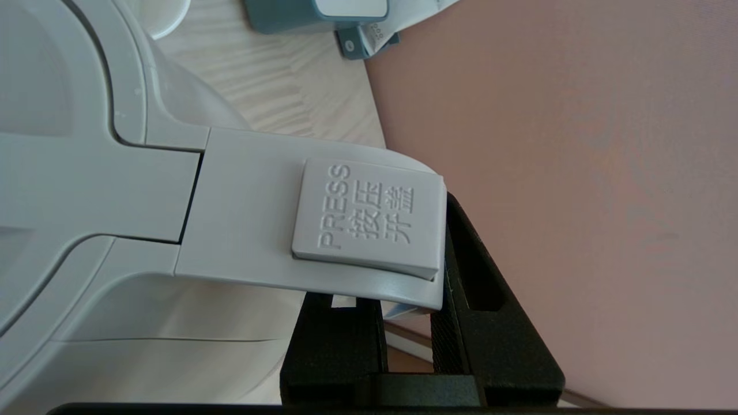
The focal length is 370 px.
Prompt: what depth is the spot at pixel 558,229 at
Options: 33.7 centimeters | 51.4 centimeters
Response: 51.4 centimeters

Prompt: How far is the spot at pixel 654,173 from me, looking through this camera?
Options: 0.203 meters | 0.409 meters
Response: 0.409 meters

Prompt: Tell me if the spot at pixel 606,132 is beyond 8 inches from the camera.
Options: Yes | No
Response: Yes

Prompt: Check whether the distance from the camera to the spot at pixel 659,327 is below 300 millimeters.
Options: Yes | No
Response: No

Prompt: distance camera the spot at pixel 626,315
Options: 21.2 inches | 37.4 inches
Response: 21.2 inches

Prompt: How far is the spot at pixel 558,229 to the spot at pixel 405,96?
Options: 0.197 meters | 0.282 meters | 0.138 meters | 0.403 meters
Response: 0.282 meters

